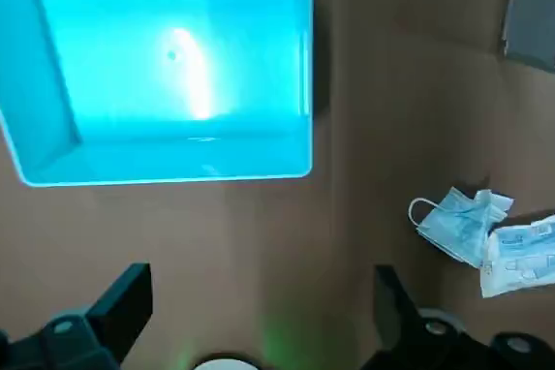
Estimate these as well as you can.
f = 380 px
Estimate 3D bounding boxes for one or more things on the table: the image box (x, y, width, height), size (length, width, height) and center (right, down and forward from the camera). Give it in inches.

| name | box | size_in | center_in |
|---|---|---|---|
| blue face mask | [408, 188, 105, 80] | [5.8, 3.1, 2.6] | [10.7, 2.1, 20.9] |

